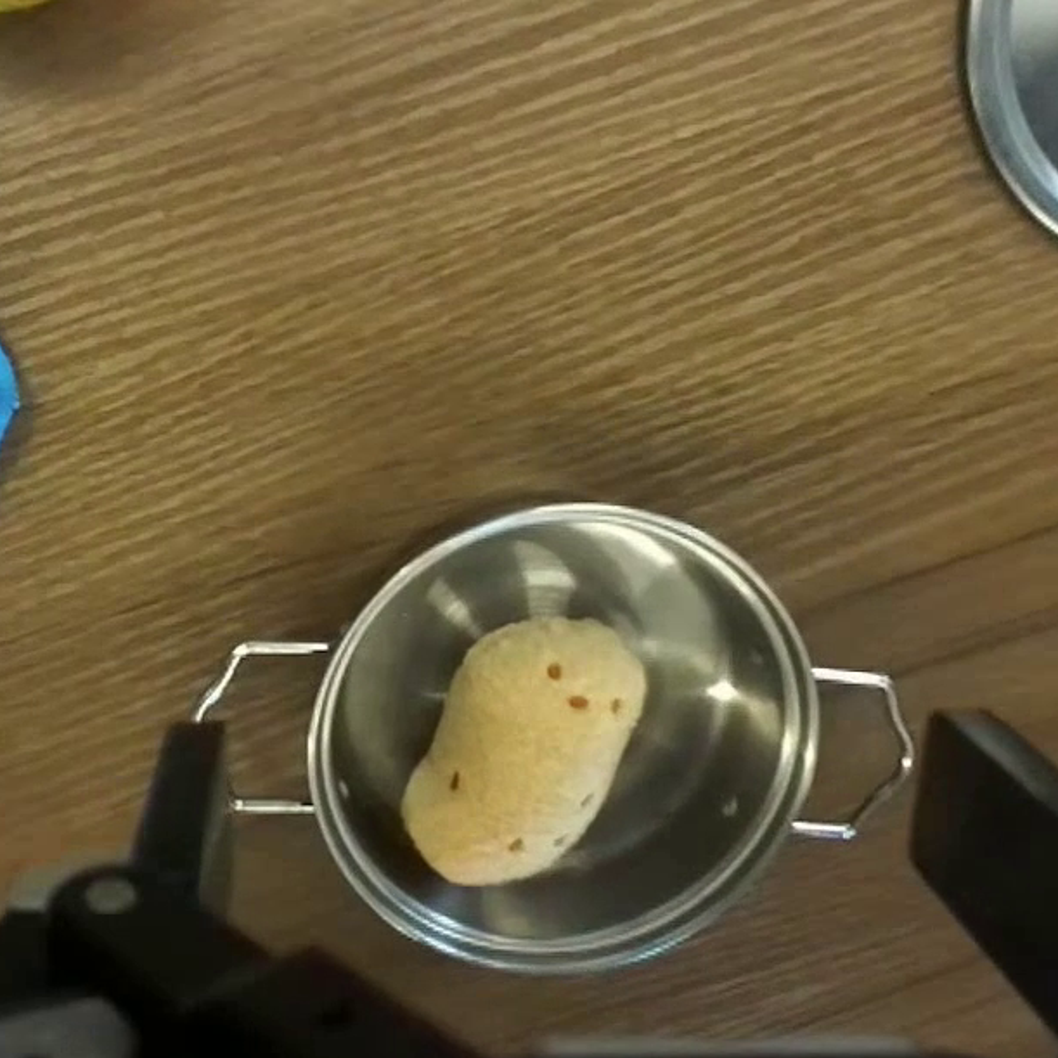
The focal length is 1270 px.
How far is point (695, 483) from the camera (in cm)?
27.2
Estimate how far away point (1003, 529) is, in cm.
27.9
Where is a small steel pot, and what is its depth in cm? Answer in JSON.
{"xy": [729, 814], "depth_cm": 27.2}
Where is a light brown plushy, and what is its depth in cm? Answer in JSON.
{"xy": [525, 755], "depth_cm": 25.8}
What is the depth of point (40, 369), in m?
0.257
